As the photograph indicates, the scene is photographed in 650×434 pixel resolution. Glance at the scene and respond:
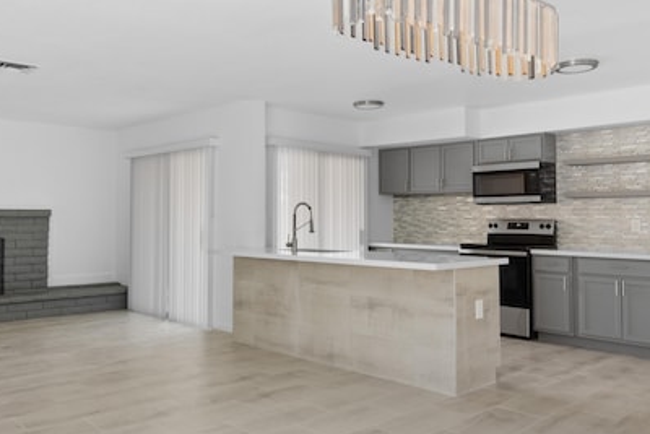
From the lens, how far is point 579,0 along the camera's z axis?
3800mm

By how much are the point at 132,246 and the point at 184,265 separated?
1322 mm

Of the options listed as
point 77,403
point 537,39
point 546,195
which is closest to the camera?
point 537,39

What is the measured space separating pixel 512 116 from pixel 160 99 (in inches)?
153

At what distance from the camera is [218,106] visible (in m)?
6.74

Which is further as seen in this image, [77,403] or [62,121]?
[62,121]

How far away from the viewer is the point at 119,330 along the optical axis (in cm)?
640

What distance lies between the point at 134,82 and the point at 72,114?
2.03 metres

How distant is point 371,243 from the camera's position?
8.10 meters

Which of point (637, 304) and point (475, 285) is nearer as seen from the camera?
point (475, 285)

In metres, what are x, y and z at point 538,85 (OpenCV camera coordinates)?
(1.98, -1.22, 5.89)

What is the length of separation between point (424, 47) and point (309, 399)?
2474 millimetres

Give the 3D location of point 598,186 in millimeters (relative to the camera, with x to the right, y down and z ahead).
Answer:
(2828, -303, 6510)

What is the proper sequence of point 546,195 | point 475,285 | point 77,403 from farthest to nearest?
point 546,195 → point 475,285 → point 77,403

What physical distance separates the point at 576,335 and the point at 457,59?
419 cm

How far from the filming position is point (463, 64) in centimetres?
272

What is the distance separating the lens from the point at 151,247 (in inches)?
298

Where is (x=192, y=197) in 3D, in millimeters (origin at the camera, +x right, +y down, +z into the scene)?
(-1576, -227, 6976)

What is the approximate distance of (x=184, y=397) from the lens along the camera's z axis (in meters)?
3.96

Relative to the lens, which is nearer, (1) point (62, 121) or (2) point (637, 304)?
(2) point (637, 304)

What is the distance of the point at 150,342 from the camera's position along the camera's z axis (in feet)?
19.1

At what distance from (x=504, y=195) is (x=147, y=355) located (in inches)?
167

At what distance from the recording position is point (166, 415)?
356cm
